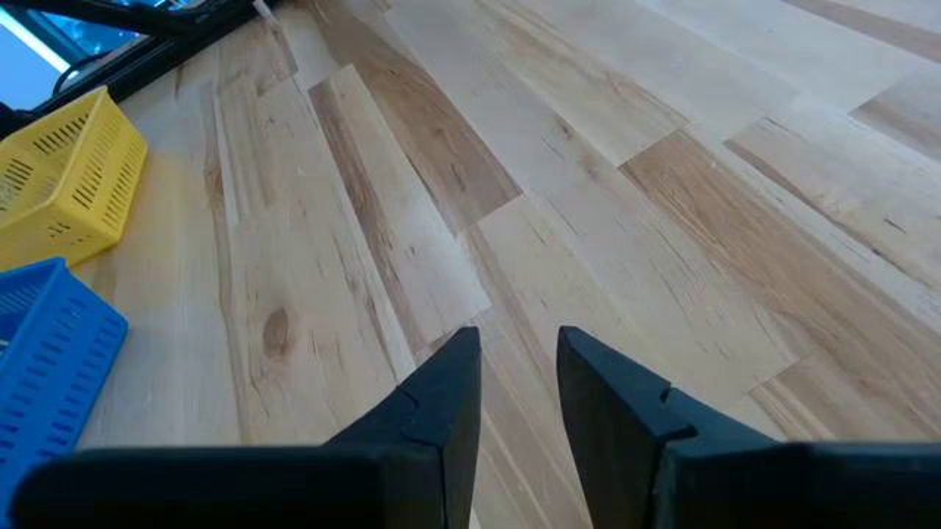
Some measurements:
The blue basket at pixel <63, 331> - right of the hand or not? no
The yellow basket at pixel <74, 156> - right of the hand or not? no
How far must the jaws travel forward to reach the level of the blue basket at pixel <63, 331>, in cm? 13.8 cm or so.
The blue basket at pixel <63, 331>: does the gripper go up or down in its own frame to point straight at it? Move down.
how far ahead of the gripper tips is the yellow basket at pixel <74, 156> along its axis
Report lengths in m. Around 0.260 m forward.
